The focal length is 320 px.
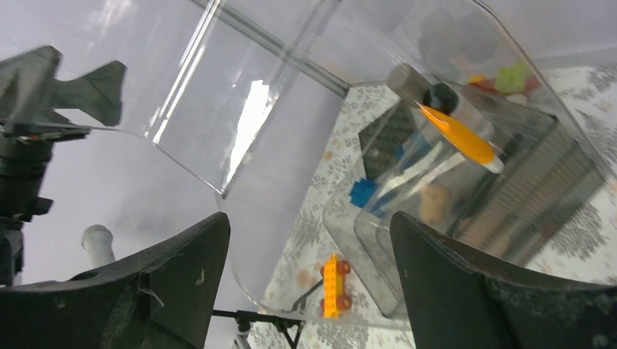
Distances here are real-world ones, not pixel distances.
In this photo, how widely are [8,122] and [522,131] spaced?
1.546 feet

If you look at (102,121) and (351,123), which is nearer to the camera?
(102,121)

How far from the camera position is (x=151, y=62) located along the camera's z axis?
2.057ft

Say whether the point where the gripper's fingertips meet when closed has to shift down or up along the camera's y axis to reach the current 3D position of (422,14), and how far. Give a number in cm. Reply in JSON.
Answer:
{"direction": "up", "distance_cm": 16.9}

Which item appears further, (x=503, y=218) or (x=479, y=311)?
(x=503, y=218)

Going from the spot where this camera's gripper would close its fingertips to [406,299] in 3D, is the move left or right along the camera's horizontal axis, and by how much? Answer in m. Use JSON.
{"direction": "right", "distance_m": 0.039}

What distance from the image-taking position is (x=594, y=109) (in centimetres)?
37.5

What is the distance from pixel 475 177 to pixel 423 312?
0.338m

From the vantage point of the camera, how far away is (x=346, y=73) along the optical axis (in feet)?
2.551

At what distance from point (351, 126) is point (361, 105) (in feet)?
0.185

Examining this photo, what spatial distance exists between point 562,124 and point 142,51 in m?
0.681

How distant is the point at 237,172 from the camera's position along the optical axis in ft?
1.127

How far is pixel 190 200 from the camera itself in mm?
715

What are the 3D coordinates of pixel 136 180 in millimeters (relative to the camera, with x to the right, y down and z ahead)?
(-365, 5, 652)

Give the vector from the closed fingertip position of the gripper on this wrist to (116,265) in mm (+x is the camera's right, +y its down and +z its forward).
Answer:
(-52, 5, -65)

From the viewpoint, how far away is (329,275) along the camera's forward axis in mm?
594

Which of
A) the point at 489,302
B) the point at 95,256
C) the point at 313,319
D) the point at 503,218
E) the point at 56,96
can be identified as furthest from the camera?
the point at 313,319

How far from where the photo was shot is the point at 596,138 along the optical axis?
0.363 metres

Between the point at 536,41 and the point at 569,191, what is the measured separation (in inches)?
8.75

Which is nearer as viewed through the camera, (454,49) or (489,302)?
(489,302)

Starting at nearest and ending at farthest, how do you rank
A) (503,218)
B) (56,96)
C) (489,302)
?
(489,302) < (503,218) < (56,96)

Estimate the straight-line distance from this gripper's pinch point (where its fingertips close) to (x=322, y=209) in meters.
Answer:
0.589

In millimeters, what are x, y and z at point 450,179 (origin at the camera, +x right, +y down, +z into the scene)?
(183, 1, 416)

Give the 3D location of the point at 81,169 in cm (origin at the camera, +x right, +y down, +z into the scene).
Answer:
(-44.2, -1.6, 60.0)

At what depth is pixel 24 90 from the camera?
0.904 ft

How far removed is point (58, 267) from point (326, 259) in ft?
1.729

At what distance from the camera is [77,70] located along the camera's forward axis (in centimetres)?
57.0
